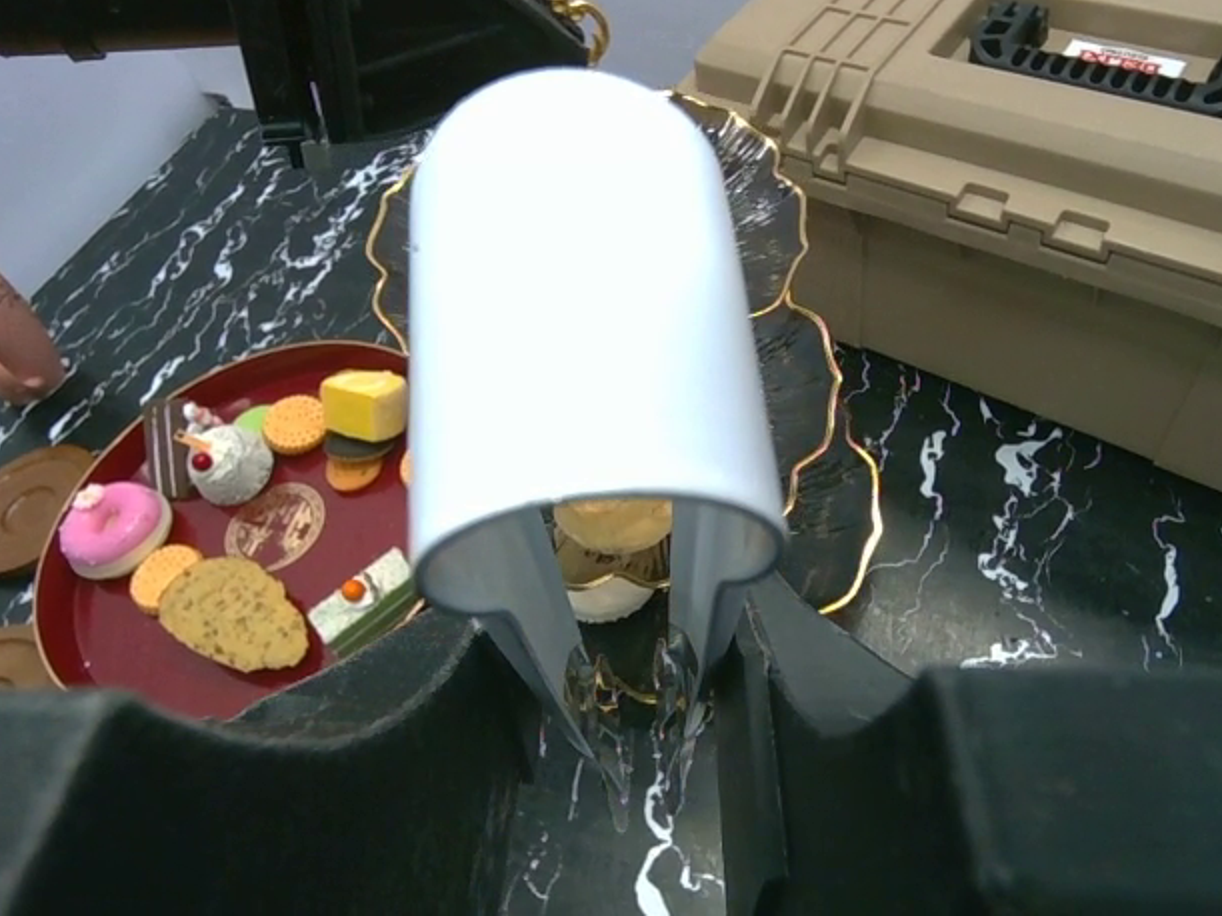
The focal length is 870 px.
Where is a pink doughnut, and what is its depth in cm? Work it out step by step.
Position in the image: (117, 525)
Opposite edges: (59, 531), (169, 531)
Apparent size = 169 - 59 = 110 px
Physical size: about 7.0 cm
Distance from the camera = focal length * physical size / apparent size = 870 * 7.0 / 110 = 55.4 cm
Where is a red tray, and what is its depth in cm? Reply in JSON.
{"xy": [105, 647], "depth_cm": 55.5}
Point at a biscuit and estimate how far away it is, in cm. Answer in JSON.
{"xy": [177, 557], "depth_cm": 57.5}
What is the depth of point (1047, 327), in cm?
49.2
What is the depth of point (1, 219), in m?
0.809
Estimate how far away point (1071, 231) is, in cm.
41.6
